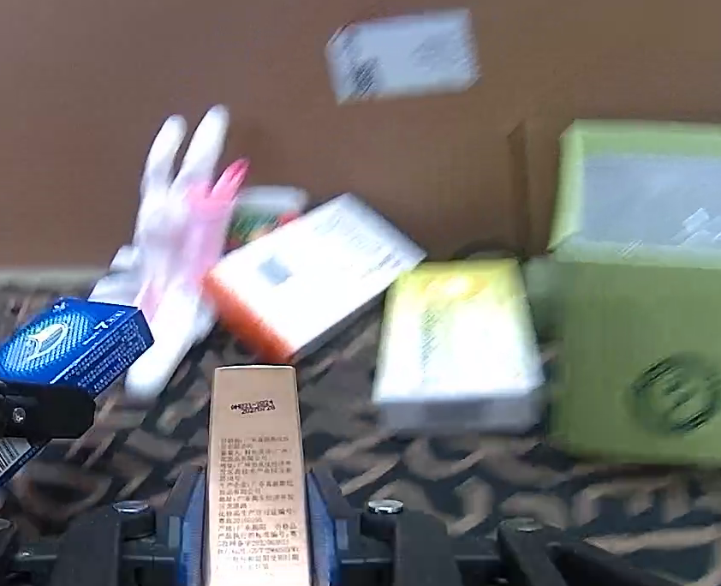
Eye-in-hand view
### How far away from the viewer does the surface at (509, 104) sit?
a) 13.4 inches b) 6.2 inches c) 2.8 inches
a

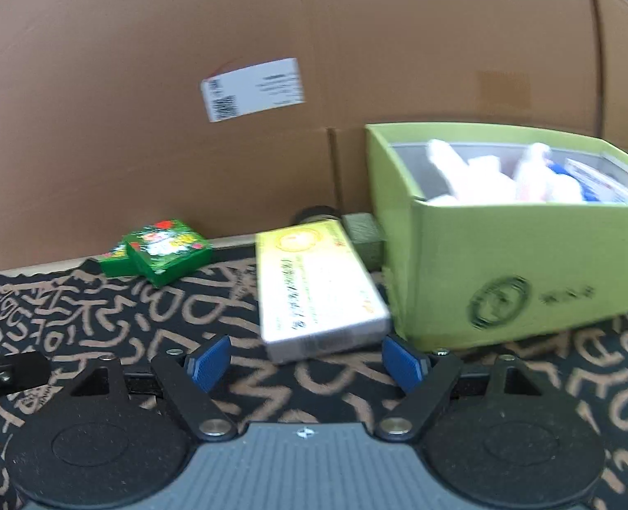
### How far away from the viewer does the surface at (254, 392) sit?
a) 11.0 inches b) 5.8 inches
b

